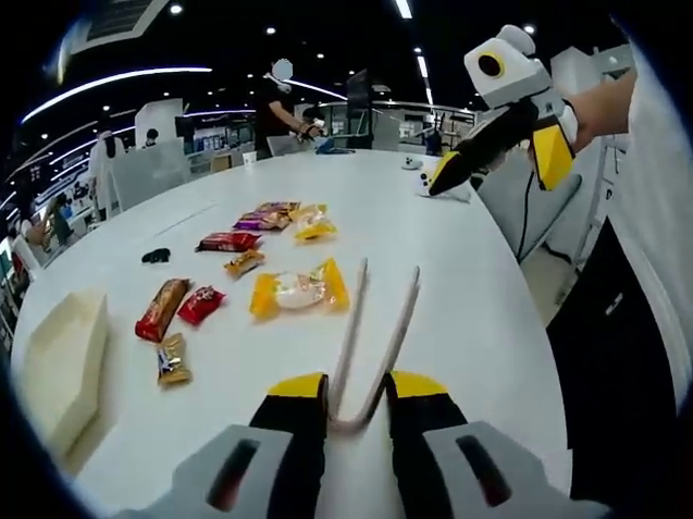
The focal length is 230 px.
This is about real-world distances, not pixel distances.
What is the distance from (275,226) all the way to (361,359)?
9.03 inches

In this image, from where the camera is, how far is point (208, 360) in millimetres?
123

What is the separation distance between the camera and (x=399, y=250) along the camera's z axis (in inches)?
9.93

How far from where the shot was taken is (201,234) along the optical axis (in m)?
0.306

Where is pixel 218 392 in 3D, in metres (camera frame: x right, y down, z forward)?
(-0.078, 0.079, 0.104)

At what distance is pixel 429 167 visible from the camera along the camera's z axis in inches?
36.56

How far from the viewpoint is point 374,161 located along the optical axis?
990 millimetres

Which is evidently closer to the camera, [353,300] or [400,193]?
[353,300]

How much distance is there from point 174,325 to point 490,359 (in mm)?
244

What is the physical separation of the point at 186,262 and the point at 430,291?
275mm

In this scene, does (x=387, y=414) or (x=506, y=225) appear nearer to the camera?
(x=387, y=414)

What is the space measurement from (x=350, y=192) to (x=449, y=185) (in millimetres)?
320

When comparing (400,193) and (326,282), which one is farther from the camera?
(400,193)

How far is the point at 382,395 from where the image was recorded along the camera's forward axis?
11.0 centimetres

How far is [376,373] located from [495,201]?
0.462m

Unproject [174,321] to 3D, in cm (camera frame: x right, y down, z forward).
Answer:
(-14.8, 5.2, 15.0)

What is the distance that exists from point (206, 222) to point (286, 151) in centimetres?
139.3

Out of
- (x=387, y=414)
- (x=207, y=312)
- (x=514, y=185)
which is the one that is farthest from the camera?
(x=514, y=185)

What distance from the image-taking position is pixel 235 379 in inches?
4.51

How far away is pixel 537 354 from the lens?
116mm

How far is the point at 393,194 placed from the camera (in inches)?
18.34

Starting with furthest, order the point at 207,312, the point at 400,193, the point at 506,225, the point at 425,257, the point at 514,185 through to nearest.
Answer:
the point at 400,193, the point at 514,185, the point at 506,225, the point at 425,257, the point at 207,312

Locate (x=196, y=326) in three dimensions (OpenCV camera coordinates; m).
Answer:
(-0.120, 0.053, 0.148)
